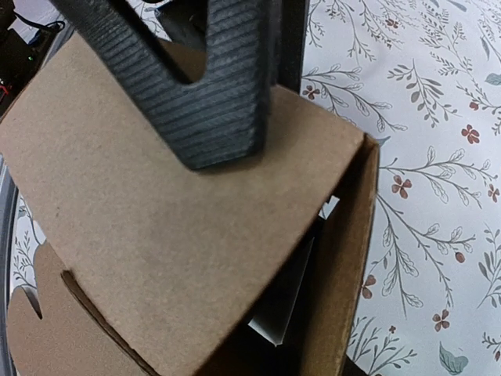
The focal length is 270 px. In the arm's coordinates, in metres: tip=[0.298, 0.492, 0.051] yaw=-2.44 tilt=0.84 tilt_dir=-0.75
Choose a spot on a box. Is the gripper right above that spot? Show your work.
Box: at (162, 254)
Where the gripper would land: (264, 315)
Offset right in the picture ≈ -0.009 m
Offset up in the picture ≈ 0.019 m
Picture right, in the arm's axes = (cos(yaw), sin(yaw)) = (cos(-2.44), sin(-2.44)) = (-0.764, -0.645)
Picture up, in the arm's axes = (-sin(yaw), cos(yaw)) = (0.645, -0.764)
Move = offset right * picture right + offset up * picture up = -0.009 * (-0.764, -0.645) + 0.019 * (0.645, -0.764) = (0.019, -0.009) m
Target = tip + move = (0.298, 0.492) + (0.019, -0.009) = (0.317, 0.483) m
Length of the move = sqrt(0.019^2 + (-0.009)^2) = 0.021 m
Lined up (within 0.02 m)? 0.021 >= 0.02, so no
